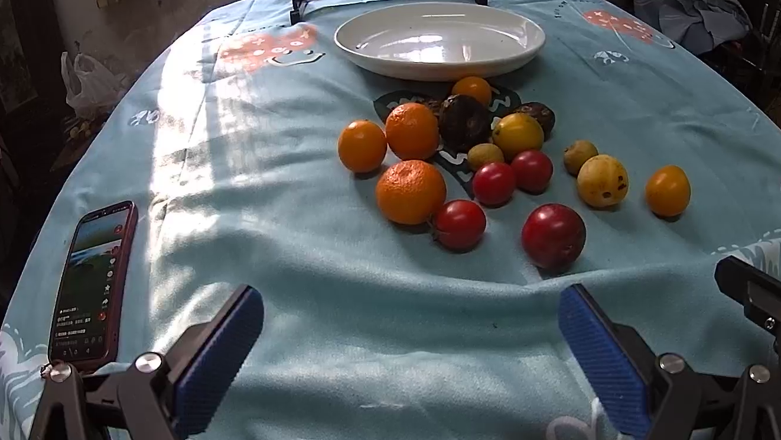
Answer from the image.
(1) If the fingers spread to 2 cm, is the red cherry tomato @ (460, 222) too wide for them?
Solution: yes
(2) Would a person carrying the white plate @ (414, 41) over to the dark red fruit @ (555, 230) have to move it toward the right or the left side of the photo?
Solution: right
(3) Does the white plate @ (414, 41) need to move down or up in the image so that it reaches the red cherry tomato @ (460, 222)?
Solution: down
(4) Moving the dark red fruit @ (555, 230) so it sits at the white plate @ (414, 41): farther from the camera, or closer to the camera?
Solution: farther
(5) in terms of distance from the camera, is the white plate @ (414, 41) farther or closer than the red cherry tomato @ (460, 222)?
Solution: farther
